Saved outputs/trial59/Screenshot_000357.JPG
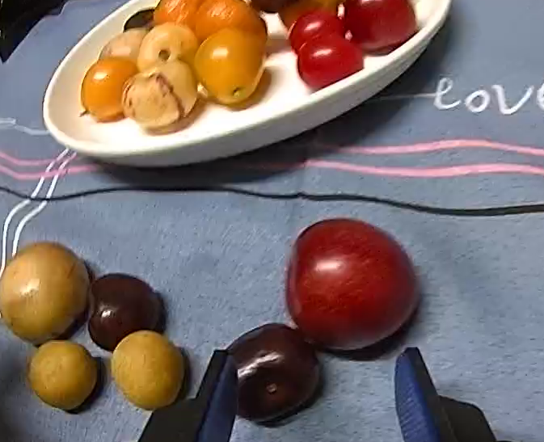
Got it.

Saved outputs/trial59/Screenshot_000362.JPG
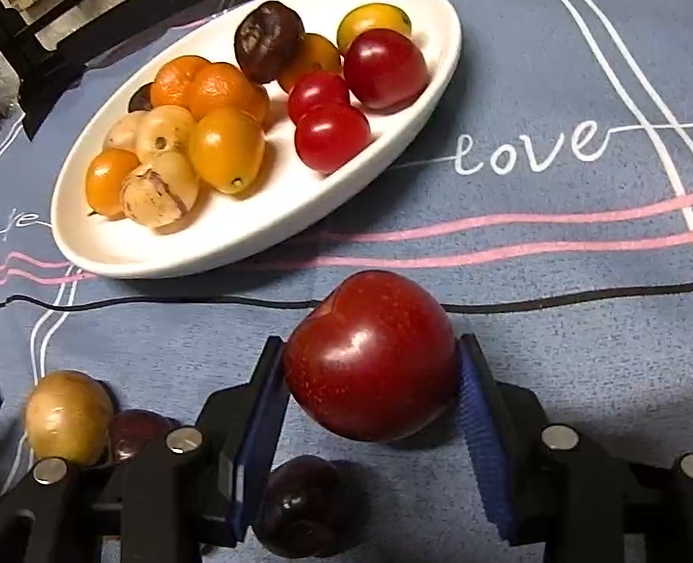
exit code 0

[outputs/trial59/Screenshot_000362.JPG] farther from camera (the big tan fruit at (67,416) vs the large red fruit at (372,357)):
the big tan fruit
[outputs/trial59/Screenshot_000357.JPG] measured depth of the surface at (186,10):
28.8 centimeters
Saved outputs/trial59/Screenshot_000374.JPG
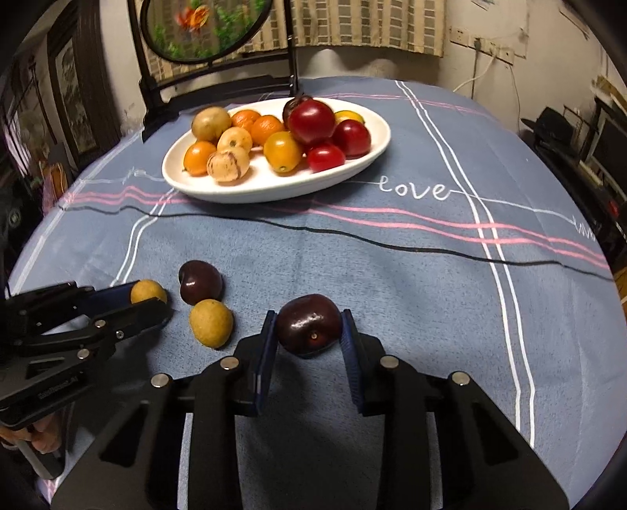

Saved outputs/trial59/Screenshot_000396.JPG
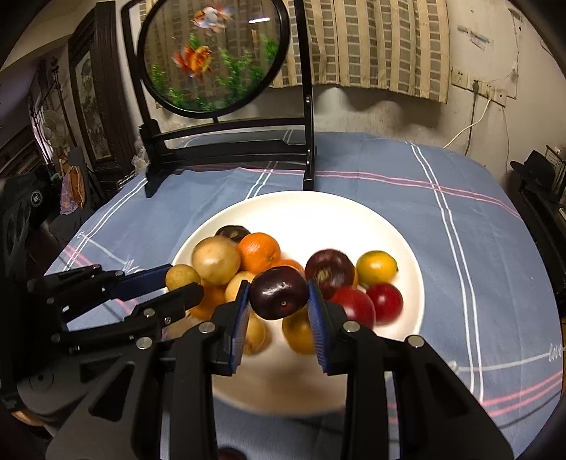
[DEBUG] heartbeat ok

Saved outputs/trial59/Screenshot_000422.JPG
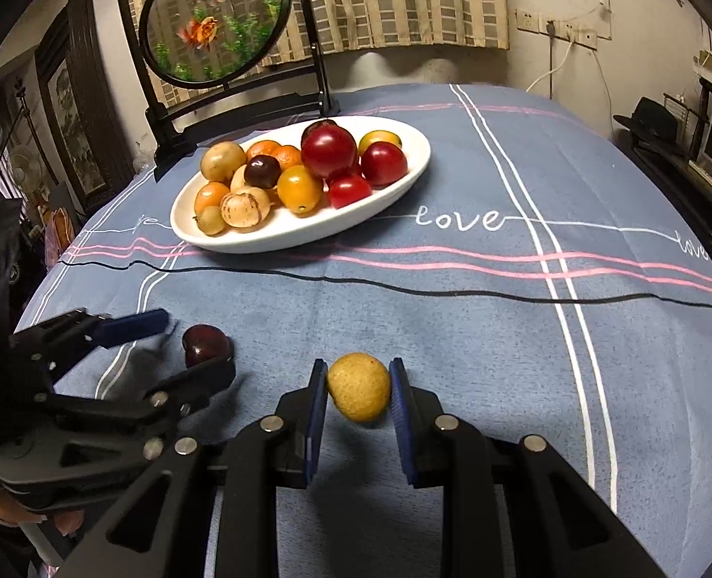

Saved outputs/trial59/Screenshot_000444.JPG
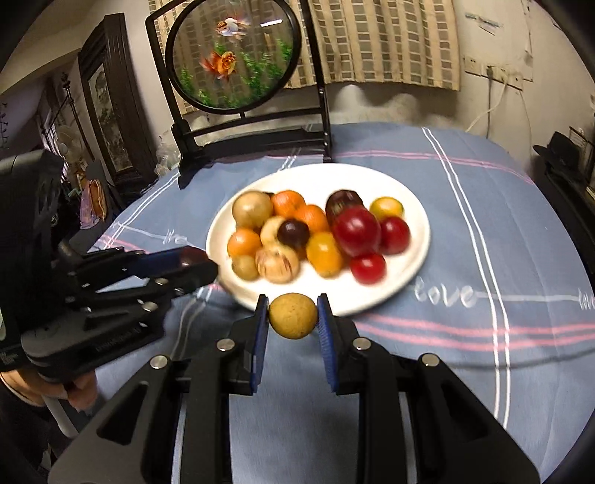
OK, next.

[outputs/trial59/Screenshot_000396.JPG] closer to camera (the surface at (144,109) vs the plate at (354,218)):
the plate at (354,218)
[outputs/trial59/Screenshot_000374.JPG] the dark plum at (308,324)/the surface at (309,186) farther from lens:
the surface at (309,186)
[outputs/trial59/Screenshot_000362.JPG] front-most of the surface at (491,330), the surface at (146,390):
the surface at (491,330)
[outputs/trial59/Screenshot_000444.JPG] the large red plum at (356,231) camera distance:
18.1 centimeters
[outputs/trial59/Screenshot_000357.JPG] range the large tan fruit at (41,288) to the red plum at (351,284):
12.9 centimeters
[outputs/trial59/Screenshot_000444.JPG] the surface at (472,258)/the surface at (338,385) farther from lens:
the surface at (472,258)
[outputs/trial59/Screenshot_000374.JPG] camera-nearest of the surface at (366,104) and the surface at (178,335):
the surface at (178,335)
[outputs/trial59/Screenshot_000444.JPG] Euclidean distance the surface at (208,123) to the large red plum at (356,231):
131.4 centimeters
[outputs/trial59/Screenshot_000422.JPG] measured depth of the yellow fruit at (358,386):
10.8 centimeters
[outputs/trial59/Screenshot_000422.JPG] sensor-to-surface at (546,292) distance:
14.5 centimeters
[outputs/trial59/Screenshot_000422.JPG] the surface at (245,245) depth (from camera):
17.7 centimeters
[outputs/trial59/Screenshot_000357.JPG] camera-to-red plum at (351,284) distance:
13.7 centimeters
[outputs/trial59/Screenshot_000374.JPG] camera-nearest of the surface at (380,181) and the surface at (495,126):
the surface at (380,181)
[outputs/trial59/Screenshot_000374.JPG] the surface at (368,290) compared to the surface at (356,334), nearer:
the surface at (356,334)
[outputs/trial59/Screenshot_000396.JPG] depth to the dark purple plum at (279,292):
10.4 centimeters
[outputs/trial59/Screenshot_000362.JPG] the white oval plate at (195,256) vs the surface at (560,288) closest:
the surface at (560,288)
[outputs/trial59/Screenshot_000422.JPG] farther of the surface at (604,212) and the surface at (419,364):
the surface at (604,212)
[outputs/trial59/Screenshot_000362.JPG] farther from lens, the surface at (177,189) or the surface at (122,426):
the surface at (177,189)
